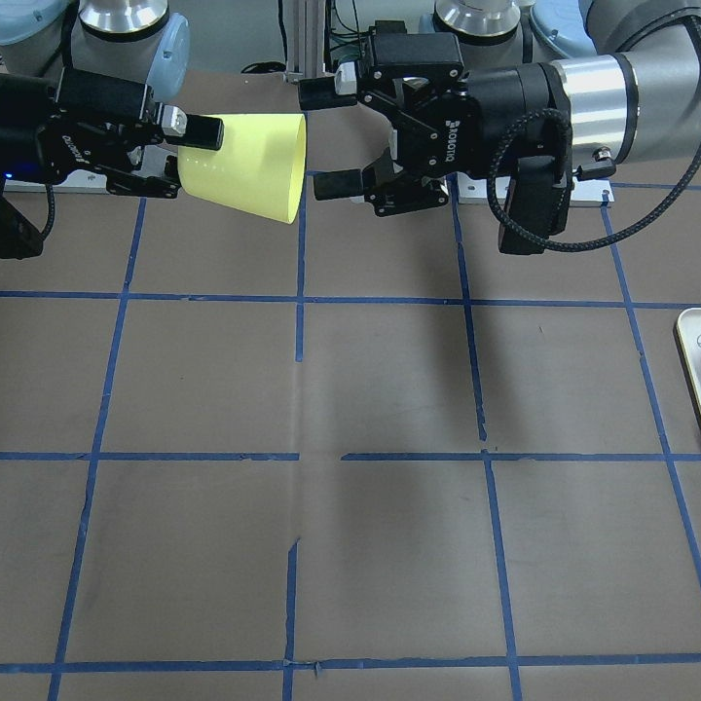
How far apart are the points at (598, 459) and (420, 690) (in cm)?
36.1
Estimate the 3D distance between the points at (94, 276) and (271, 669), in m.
0.587
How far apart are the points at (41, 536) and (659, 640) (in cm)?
71.9
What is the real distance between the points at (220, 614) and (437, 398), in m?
0.378
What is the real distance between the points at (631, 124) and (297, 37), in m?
0.803
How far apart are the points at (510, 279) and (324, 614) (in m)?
0.540
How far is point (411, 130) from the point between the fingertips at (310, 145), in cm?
7.5
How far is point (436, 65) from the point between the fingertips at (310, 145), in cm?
11.1
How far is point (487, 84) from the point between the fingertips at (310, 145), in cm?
12.9
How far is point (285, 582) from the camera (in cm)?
77.4
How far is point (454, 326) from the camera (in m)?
0.956
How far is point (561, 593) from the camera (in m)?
0.785
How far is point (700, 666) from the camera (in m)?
0.750
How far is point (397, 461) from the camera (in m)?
0.855
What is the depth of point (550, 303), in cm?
98.7
